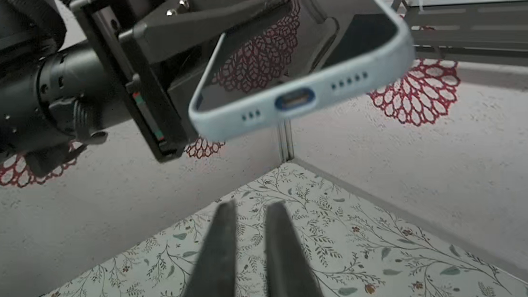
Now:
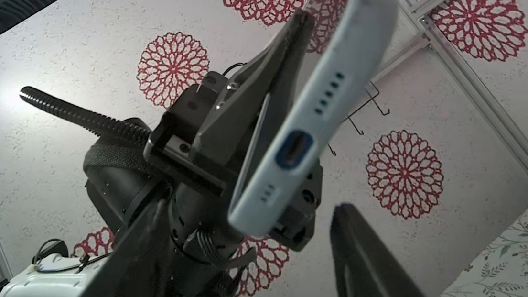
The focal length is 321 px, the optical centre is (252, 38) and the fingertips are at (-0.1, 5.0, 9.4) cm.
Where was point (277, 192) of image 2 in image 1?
[259, 119]
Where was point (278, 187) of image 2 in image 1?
[263, 116]
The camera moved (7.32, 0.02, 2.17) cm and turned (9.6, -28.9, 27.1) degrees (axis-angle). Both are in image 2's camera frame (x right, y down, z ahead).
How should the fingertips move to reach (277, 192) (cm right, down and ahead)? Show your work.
Match in image 1: (259, 119)
Lens distortion: small
With the camera's turn undone = (259, 119) rotated by (-9.6, 28.9, -27.1) degrees = (503, 140)
Parallax in x = 503 − 277 = 226 px
Pixels from centre = 503 − 252 = 251 px
Depth = (focal length × move right − pixels from centre × move ahead) ÷ parallax = (321 × 7.32 − 251 × 2.17) ÷ 226 = (2349.72 − 544.67) ÷ 226 = 1805.05 ÷ 226 = 8.0 cm
Right of the camera ≈ 0.6 cm
Down from the camera ≈ 3.6 cm
Offset = (right, down, depth) − fingertips = (0.6, 3.6, 8.0) − (-0.1, 5.0, 9.4) = (0.7, -1.4, -1.4) cm
Between the fingers? no
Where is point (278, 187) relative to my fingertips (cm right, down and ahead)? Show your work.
Match in image 1: (263, 116)
Lens distortion: small
With the camera's turn undone = (263, 116) rotated by (-9.6, 28.9, -27.1) degrees = (507, 135)
Parallax in x = 507 − 278 = 229 px
Pixels from centre = 507 − 252 = 255 px
Depth = (focal length × move right − pixels from centre × move ahead) ÷ parallax = (321 × 7.32 − 255 × 2.17) ÷ 229 = (2349.72 − 553.35) ÷ 229 = 1796.37 ÷ 229 = 7.8 cm
Right of the camera ≈ 0.6 cm
Down from the camera ≈ 3.4 cm
Offset = (right, down, depth) − fingertips = (0.6, 3.4, 7.8) − (-0.1, 5.0, 9.4) = (0.7, -1.6, -1.6) cm
Between the fingers? no
